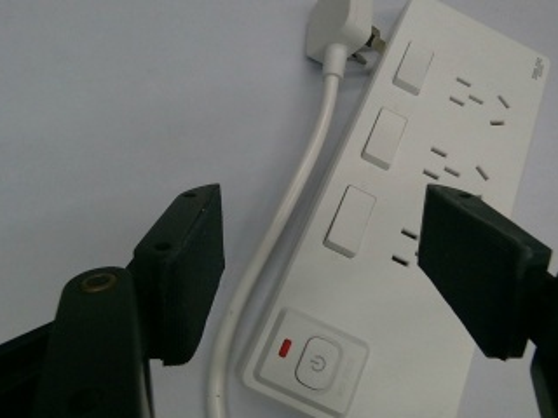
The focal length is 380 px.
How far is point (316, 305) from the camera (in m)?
0.149
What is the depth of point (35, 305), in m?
0.155
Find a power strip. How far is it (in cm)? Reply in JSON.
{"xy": [361, 350], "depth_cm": 14.6}
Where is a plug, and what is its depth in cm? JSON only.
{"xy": [340, 30], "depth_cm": 17.9}
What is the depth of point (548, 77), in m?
0.232
